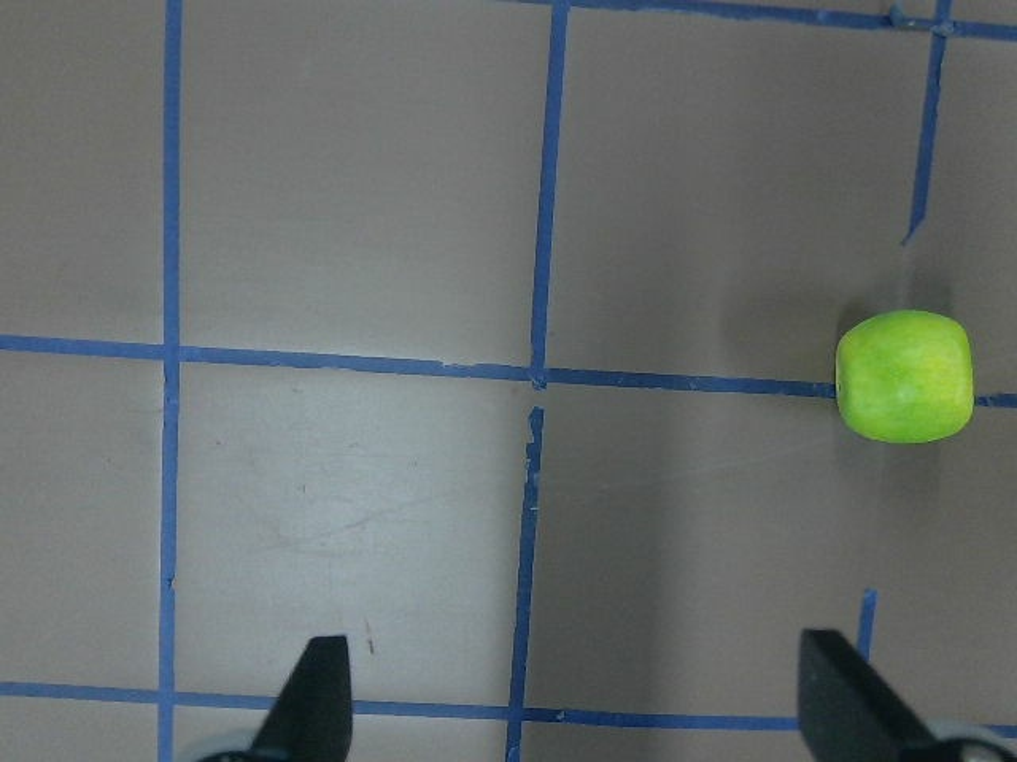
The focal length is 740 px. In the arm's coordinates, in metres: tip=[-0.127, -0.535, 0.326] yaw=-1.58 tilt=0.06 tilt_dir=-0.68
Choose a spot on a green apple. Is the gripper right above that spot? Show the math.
Green apple: pixel (906, 377)
Spot straight below the gripper: (517, 436)
Offset right in the image ≈ 0.230 m
Offset up in the image ≈ 0.039 m
Image right, in the arm's axes = (cos(yaw), sin(yaw)) = (cos(-1.58), sin(-1.58)) = (-0.009, -1.000)
Image up, in the arm's axes = (-sin(yaw), cos(yaw)) = (1.000, -0.009)
Move = offset right * image right + offset up * image up = 0.230 * (-0.009, -1.000) + 0.039 * (1.000, -0.009) = (0.037, -0.230) m
New position = tip + move = (-0.127, -0.535) + (0.037, -0.230) = (-0.090, -0.765) m
Distance to move = sqrt(0.037^2 + (-0.230)^2) = 0.233 m
Lined up (within 0.02 m)? 0.233 >= 0.02, so no
